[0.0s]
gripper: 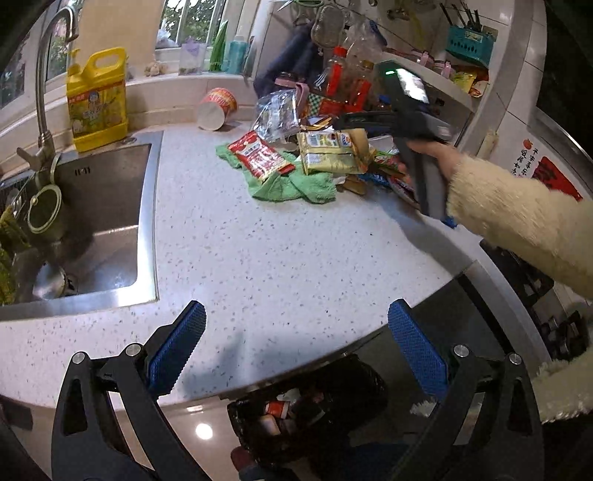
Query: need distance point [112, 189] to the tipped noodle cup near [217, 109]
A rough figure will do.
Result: 12 inches
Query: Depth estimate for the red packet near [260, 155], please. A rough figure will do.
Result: 14 inches
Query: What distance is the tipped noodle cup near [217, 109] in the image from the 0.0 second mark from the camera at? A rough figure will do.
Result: 16 inches
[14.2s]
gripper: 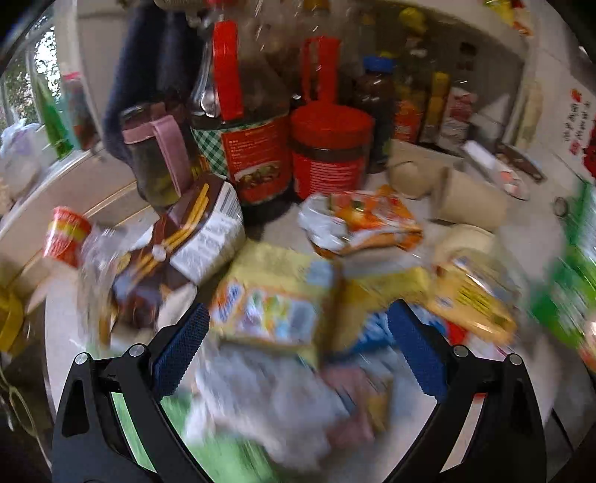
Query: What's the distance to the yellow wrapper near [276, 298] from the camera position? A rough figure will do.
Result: 6 inches
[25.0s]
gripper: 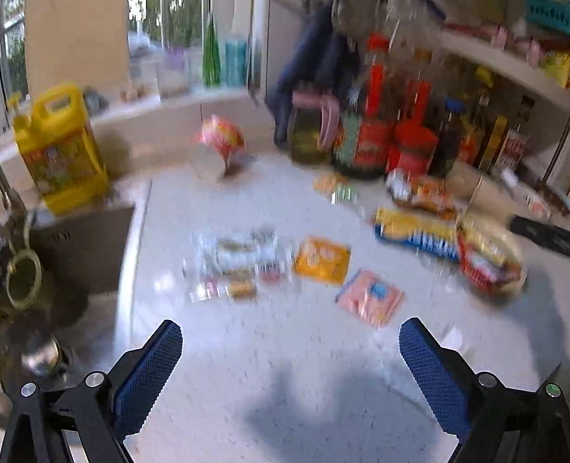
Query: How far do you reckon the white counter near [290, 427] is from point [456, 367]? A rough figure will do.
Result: 7 inches
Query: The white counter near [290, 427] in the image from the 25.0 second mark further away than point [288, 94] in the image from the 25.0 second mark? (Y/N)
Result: N
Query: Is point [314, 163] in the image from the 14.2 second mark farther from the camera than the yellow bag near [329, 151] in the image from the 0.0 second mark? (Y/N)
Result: N
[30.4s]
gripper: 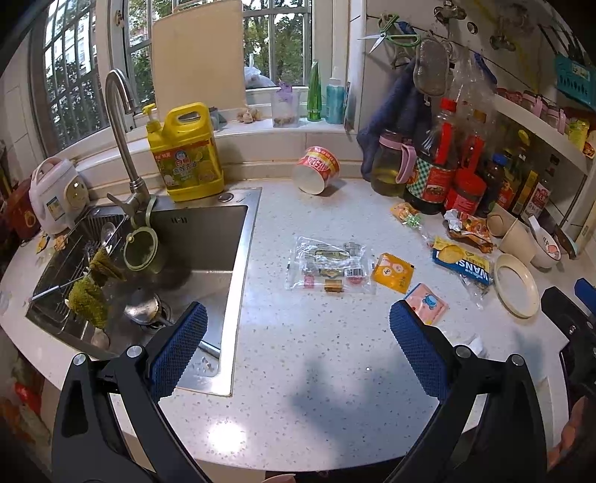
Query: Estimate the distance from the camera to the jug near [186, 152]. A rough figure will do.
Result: 16 inches
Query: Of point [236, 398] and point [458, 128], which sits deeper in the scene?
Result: point [458, 128]
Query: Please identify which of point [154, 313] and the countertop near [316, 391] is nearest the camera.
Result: the countertop near [316, 391]
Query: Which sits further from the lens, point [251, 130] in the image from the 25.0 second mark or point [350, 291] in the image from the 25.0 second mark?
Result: point [251, 130] in the image from the 25.0 second mark
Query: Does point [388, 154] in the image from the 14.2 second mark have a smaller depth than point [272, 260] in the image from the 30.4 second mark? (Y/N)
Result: Y
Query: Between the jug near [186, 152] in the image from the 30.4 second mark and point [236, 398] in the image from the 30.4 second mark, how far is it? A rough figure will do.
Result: 17 inches
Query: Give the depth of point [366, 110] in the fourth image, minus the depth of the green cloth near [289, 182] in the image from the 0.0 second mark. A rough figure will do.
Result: 4 inches
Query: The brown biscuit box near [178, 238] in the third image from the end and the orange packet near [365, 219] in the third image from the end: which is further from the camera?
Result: the orange packet
